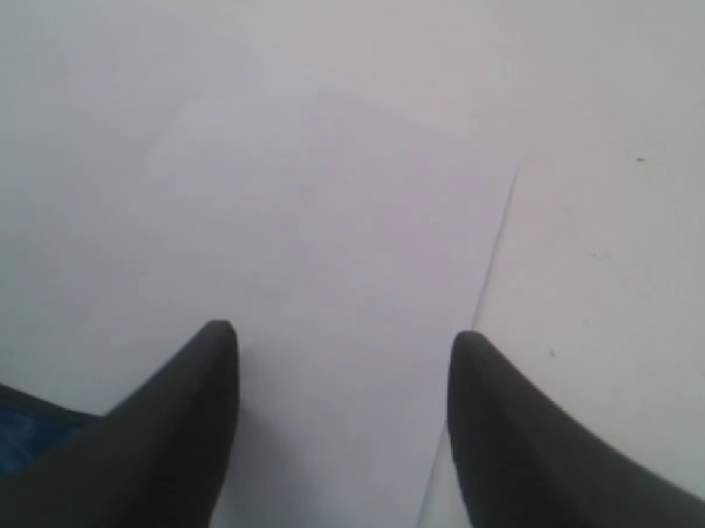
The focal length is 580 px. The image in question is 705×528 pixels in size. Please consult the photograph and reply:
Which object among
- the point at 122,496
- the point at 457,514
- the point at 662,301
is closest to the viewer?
the point at 122,496

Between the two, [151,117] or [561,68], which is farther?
[561,68]

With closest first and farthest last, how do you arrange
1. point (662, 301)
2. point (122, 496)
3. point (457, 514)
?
point (122, 496) < point (457, 514) < point (662, 301)

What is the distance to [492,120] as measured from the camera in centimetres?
16.4

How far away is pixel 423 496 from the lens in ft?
0.433

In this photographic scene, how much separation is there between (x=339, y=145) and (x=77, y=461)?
0.103m

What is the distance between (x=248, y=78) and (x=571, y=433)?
0.388ft

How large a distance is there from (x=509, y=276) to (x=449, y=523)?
6.1 cm

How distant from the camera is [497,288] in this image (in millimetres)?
149

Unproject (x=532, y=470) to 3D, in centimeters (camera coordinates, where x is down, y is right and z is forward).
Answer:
(2.6, 2.3, 7.5)

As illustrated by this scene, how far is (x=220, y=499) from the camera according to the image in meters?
0.125

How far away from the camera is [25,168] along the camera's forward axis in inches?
5.42

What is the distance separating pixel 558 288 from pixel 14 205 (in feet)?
0.441

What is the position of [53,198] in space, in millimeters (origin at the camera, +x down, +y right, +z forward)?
(-16, -70, 137)

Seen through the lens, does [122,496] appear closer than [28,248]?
Yes

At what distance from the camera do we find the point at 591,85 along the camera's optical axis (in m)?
0.174

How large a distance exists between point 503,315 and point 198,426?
8.3cm

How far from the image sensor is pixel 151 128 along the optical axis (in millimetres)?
146

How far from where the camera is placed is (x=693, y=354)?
6.06 inches

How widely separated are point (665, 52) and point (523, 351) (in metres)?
0.111

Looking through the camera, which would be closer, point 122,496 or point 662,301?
point 122,496

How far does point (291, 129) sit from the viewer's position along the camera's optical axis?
0.152 m

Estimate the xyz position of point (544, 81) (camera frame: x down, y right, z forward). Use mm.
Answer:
(-54, 57, 171)
